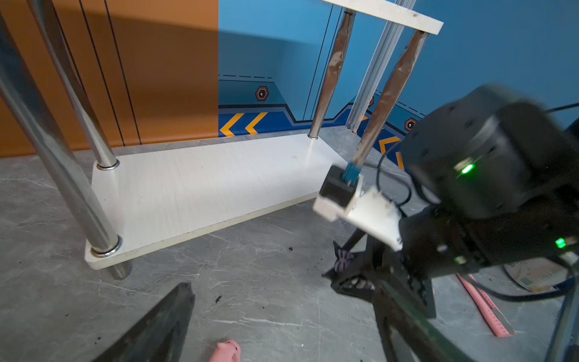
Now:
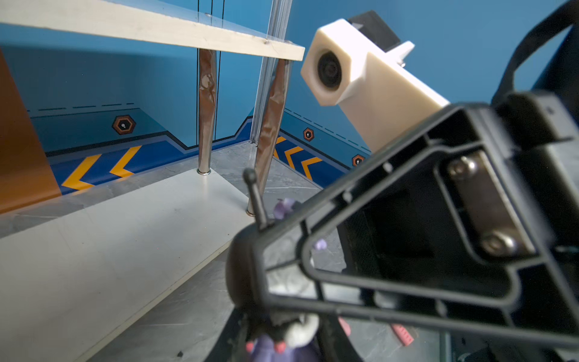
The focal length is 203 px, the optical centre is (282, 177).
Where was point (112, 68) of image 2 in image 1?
[267, 49]
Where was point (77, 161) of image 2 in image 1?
[231, 115]
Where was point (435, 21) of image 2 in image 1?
out of view
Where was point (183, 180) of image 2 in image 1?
[298, 139]
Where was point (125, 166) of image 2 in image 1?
[254, 126]
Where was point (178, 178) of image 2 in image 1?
[294, 137]
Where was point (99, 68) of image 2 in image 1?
[259, 49]
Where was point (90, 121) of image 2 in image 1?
[245, 87]
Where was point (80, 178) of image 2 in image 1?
[229, 128]
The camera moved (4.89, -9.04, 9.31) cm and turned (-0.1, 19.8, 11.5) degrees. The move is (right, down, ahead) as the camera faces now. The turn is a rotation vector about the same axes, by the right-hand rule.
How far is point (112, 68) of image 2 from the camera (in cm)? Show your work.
Match in image 1: (267, 49)
Lens distortion: small, but non-square pixels can throw off triangulation
Estimated depth ≈ 40.1 cm
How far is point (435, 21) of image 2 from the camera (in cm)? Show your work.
Match in image 1: out of view, so can't triangulate
Estimated depth ≈ 46.6 cm
